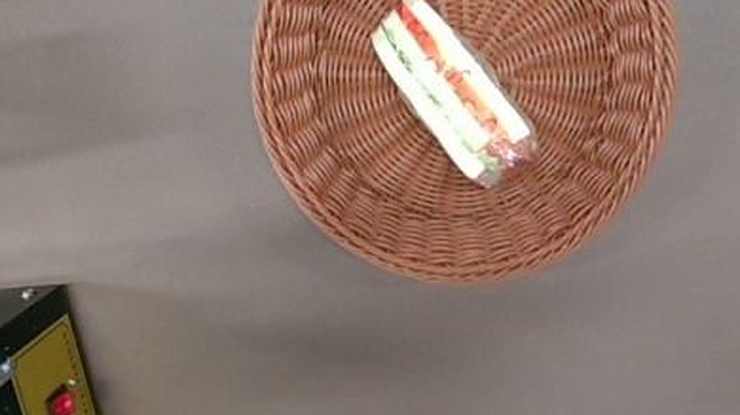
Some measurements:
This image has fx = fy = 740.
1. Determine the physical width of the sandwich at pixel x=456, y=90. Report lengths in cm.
That'd be about 5.3 centimeters.
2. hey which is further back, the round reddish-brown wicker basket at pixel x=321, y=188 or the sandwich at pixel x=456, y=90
Farther: the round reddish-brown wicker basket
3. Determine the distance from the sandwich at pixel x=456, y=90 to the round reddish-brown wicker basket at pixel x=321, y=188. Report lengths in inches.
It comes to 5.4 inches.
